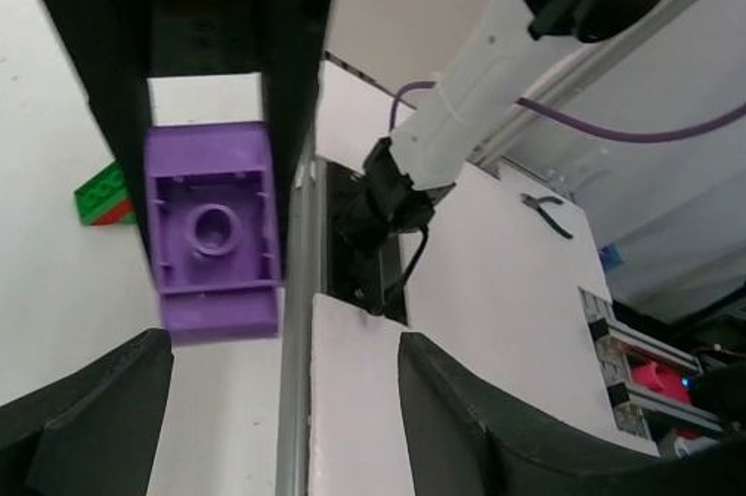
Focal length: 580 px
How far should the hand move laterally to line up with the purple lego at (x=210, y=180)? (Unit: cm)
Around 2 cm to the left.
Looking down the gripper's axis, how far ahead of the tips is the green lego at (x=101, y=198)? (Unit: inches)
11 in.
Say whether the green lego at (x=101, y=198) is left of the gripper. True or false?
true
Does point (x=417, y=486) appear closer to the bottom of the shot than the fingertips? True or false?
True.
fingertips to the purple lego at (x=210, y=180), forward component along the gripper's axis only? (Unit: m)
The purple lego at (x=210, y=180): 0.04 m.
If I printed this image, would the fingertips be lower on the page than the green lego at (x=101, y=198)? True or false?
True.
